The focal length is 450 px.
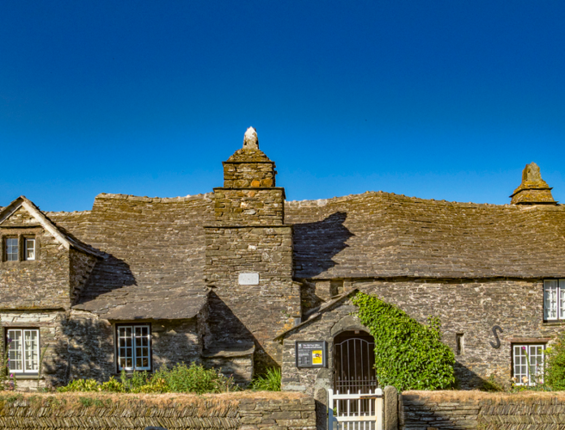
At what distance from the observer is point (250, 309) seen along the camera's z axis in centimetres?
1529

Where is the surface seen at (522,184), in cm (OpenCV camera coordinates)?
(1166, -148, 2183)

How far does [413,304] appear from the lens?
1542cm

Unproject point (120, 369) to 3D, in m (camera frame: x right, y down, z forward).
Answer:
(-5.12, 4.89, 14.23)

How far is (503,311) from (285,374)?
8.20m

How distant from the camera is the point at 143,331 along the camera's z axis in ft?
47.1

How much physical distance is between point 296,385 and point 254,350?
6.34 ft

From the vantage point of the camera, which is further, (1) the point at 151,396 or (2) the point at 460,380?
(2) the point at 460,380

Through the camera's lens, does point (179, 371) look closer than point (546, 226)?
Yes

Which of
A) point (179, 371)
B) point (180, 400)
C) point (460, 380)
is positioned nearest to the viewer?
point (180, 400)

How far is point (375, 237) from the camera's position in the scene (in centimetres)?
1780

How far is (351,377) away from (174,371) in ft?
19.7

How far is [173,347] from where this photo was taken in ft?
45.4

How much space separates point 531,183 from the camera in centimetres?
2145

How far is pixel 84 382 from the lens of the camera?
13164mm

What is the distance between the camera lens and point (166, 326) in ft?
45.6

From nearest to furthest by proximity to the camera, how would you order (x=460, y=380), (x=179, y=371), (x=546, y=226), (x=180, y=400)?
(x=180, y=400) → (x=179, y=371) → (x=460, y=380) → (x=546, y=226)

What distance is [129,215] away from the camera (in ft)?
64.0

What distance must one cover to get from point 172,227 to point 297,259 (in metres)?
5.81

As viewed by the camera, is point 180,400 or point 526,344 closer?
point 180,400

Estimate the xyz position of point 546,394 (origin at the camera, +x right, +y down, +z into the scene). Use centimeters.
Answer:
(534, 363, 909)

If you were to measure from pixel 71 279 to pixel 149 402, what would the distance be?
795 centimetres

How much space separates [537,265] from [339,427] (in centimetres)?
1161
